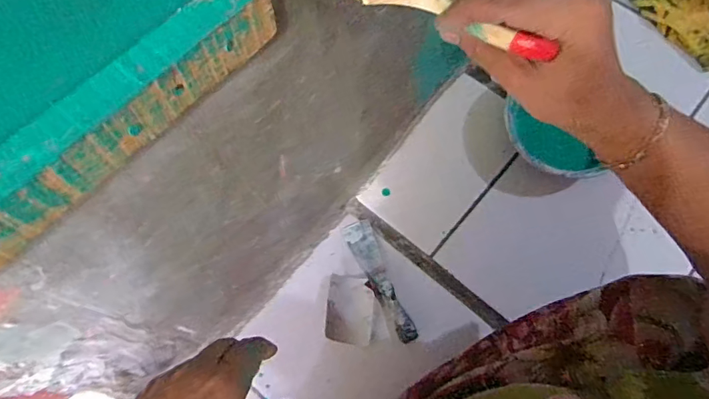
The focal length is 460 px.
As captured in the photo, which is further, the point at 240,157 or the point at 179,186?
the point at 240,157

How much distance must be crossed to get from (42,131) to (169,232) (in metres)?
0.196

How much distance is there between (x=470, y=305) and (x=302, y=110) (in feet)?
1.441

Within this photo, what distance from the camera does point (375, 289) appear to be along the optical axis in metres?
0.727

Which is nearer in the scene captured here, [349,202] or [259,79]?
[259,79]

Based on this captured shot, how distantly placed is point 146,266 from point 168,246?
0.026 metres

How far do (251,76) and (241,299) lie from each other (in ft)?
1.370

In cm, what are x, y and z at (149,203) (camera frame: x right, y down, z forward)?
(-16.6, 0.3, 37.0)

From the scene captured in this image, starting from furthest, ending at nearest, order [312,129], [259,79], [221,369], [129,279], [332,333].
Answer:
[332,333]
[312,129]
[129,279]
[259,79]
[221,369]

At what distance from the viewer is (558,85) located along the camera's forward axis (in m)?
0.276

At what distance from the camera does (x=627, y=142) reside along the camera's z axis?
11.60 inches

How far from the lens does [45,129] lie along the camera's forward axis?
0.237 metres

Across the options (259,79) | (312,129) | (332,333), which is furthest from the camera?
(332,333)

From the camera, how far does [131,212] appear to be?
36.0 cm

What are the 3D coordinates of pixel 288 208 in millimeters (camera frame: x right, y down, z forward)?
(-89, 11, 623)

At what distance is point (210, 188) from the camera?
0.429 metres

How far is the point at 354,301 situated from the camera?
720 mm

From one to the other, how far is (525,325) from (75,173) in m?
0.424

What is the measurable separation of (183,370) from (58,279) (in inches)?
5.62

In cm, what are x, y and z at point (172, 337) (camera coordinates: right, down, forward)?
(-22.9, 17.2, 58.1)

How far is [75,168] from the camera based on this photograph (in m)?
0.246

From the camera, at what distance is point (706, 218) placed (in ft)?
1.033

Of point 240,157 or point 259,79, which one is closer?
point 259,79
